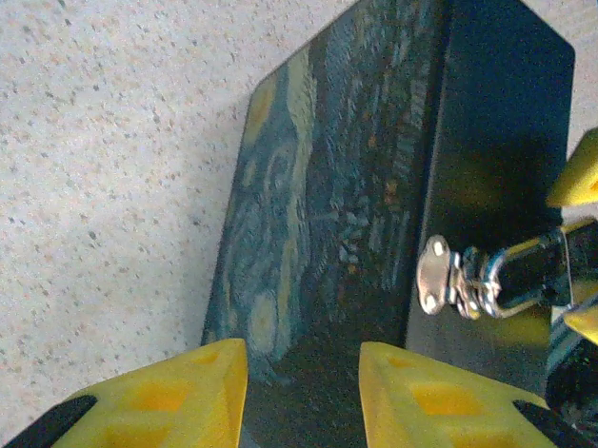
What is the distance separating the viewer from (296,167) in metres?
0.18

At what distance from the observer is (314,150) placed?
0.17 m

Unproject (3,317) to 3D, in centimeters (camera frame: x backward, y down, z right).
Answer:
(-20.5, 5.2, -16.6)

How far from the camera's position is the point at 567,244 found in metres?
0.13

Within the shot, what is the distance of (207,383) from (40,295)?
198 millimetres

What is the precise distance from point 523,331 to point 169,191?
0.698 feet

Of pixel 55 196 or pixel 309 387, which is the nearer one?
pixel 309 387

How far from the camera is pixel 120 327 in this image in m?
0.23

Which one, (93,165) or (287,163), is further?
(93,165)

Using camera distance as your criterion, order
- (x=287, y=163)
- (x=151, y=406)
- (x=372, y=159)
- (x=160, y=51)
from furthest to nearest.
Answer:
(x=160, y=51), (x=287, y=163), (x=372, y=159), (x=151, y=406)

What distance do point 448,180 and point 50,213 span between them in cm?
21.8

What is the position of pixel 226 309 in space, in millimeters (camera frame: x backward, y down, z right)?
(-226, 52, -44)

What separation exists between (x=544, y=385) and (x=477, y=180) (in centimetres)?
9.0

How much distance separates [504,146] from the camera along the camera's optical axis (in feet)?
0.43

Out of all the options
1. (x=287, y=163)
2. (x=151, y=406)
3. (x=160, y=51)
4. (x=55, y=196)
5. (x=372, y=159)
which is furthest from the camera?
(x=160, y=51)

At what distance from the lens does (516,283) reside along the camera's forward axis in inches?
4.94

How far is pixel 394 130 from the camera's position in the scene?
0.13 m

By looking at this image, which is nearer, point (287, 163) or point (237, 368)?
point (237, 368)

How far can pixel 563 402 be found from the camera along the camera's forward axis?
45.4 cm

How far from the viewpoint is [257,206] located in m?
0.22

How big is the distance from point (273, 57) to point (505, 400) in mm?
281

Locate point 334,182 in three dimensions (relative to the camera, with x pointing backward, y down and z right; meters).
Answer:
(-0.152, -0.017, 0.015)

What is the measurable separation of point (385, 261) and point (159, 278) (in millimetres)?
176
